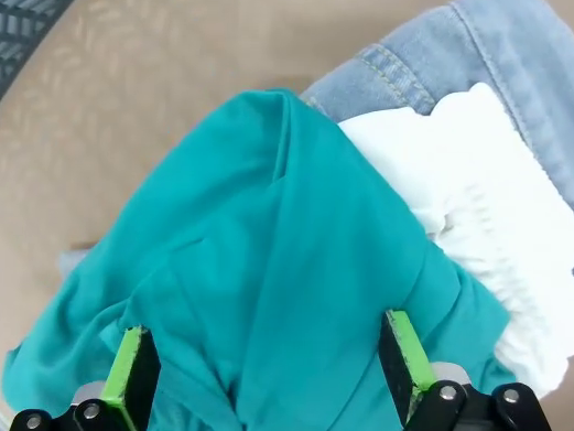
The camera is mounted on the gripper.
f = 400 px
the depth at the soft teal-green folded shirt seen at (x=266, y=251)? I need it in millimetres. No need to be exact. 137
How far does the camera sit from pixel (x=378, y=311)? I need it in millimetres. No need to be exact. 138
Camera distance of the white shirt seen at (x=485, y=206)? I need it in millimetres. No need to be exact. 139
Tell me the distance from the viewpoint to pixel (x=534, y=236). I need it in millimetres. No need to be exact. 142
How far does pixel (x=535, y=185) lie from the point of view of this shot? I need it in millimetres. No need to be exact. 138
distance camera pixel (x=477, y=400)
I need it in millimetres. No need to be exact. 89
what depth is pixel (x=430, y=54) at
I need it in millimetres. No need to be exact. 144
